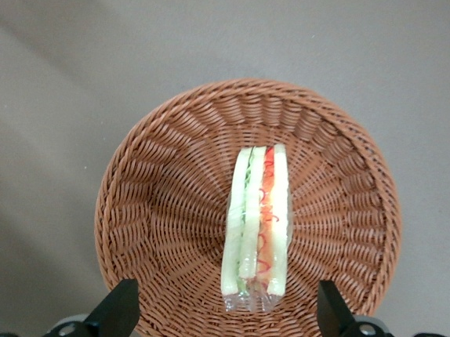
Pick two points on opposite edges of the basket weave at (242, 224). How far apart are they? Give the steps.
Physical span ≈ 28.9 cm
Edges: (95, 224), (400, 224)
Span in the image = 400 − 95 = 305 px
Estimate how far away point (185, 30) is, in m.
0.32
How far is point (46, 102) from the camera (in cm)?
32.6
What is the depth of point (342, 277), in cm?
32.7
